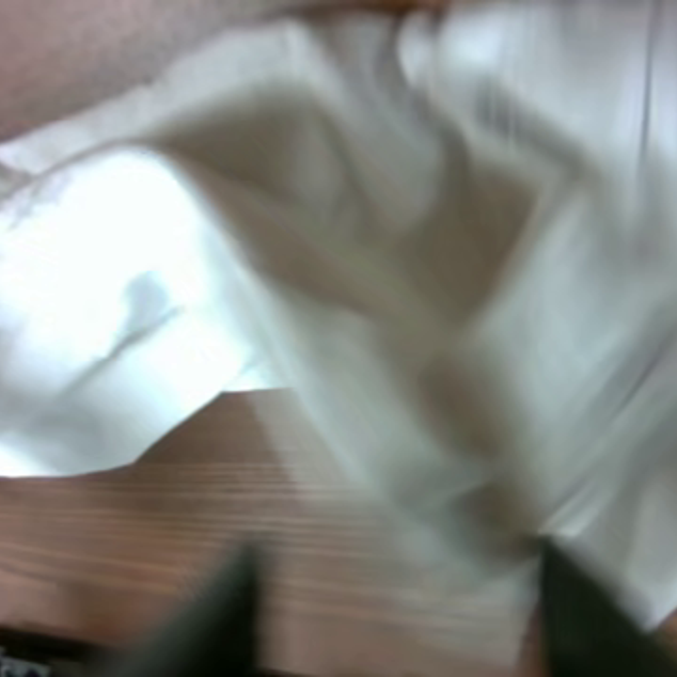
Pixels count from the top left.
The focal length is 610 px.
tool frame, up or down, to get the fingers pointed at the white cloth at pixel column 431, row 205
up
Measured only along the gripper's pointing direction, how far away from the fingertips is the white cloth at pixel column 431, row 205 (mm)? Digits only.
118
